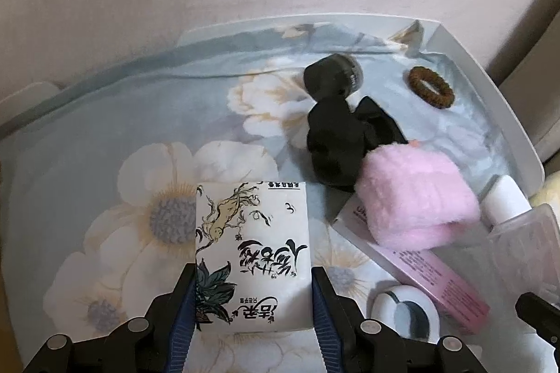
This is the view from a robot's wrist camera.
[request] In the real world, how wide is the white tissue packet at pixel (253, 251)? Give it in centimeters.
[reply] I'd say 4.5 centimeters.
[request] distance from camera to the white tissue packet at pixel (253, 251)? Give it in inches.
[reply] 4.3 inches, roughly.
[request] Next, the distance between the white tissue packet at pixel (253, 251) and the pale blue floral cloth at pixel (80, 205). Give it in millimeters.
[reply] Close to 135 millimeters.
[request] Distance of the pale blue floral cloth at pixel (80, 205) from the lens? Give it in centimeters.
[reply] Estimated at 16.9 centimeters.
